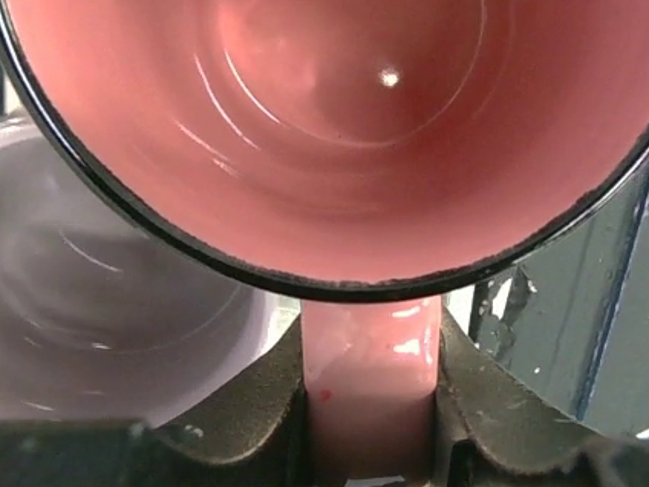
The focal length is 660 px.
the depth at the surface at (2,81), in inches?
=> 8.9 inches
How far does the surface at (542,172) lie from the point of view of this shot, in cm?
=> 9.5 centimeters
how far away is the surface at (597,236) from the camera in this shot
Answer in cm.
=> 27.9 centimeters
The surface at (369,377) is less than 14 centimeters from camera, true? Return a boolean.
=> True
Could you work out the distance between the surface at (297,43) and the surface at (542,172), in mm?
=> 67 millimeters
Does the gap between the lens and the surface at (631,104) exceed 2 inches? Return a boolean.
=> True
